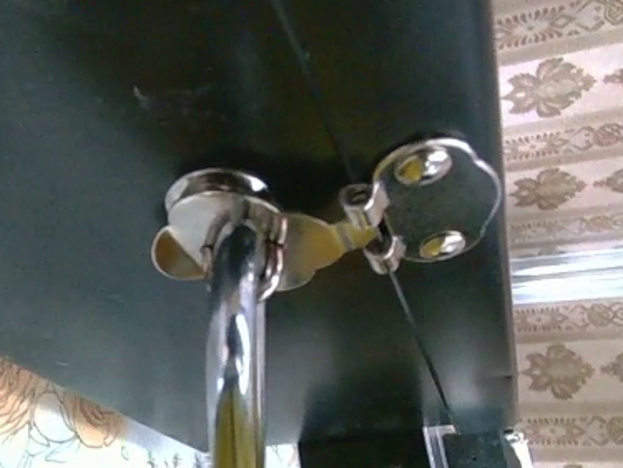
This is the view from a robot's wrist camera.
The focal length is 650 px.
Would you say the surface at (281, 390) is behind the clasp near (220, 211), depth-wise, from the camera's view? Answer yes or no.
yes
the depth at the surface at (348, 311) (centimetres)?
approx. 9.9 centimetres
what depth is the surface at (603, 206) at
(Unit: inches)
approx. 28.9 inches
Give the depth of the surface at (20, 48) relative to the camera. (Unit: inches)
approx. 2.0 inches
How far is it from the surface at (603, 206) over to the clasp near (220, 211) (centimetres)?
approx. 74.0 centimetres
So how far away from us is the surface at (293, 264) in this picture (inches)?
approx. 3.1 inches
